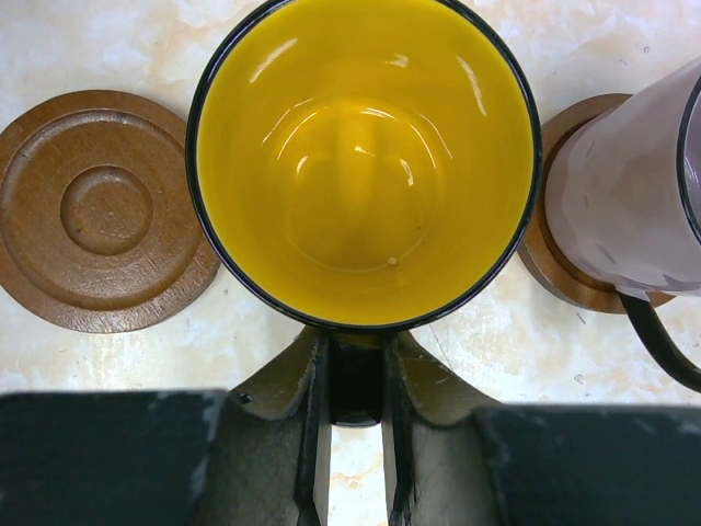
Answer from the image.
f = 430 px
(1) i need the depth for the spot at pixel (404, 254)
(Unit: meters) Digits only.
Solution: 0.145
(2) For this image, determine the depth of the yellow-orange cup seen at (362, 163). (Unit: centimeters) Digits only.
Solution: 14.4
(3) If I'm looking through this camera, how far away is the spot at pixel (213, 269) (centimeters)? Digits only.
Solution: 19.7
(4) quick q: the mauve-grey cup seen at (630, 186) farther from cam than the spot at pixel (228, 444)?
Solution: Yes
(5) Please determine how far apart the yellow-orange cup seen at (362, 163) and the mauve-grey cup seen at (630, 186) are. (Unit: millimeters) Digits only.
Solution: 92
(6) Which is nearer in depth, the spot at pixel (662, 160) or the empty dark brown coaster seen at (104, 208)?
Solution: spot at pixel (662, 160)
